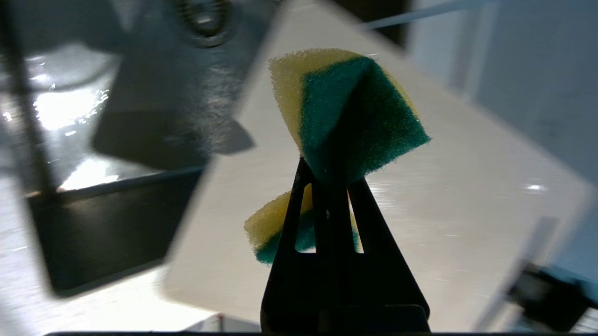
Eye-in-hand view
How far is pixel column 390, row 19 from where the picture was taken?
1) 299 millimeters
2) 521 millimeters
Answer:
2) 521 millimeters
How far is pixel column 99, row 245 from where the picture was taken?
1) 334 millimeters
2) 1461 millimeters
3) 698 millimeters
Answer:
1) 334 millimeters
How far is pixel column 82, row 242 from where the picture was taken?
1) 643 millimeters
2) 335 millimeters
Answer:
2) 335 millimeters
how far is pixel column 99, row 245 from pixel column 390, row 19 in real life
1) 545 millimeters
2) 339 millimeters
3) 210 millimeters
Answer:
1) 545 millimeters
